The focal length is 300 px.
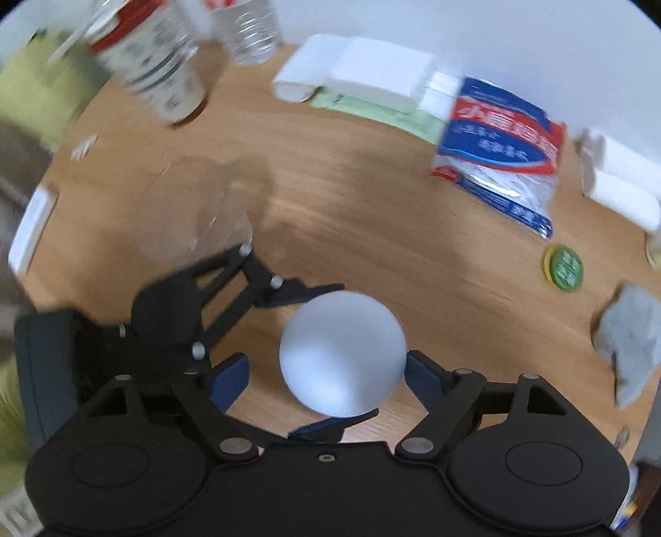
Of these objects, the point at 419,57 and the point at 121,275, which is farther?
the point at 121,275

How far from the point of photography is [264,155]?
0.964 feet

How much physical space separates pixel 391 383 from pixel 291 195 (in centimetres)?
20.7

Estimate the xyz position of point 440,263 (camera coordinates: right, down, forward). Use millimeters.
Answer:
(97, -21, 250)

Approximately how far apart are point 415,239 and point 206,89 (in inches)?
13.41

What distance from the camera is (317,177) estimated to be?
0.919 ft

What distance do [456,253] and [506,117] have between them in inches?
6.29

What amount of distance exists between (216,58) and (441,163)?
0.369 meters

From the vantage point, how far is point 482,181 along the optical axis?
234mm

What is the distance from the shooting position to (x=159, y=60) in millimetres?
215

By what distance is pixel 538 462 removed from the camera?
0.135ft

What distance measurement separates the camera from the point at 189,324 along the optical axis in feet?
0.506

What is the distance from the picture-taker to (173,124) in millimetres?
316

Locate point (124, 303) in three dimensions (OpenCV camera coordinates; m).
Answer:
(-0.224, 0.017, 0.288)

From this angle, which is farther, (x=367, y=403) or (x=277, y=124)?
(x=277, y=124)

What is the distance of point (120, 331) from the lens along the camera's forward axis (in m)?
0.140

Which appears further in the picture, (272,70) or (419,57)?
(272,70)
